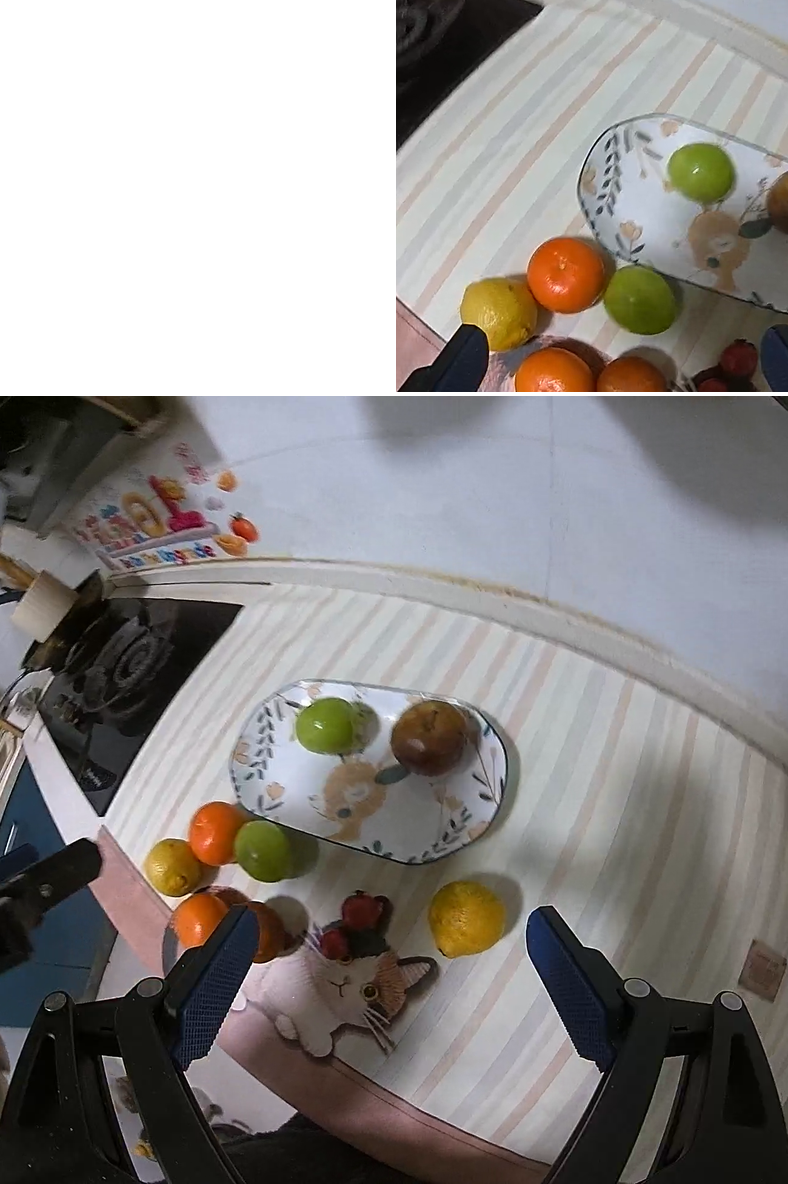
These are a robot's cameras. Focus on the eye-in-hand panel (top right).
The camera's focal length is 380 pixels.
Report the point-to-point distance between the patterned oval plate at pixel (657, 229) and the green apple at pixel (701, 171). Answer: 69mm.
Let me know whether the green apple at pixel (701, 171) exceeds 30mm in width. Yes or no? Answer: Yes.
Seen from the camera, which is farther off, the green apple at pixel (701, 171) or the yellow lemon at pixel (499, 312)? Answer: The green apple.
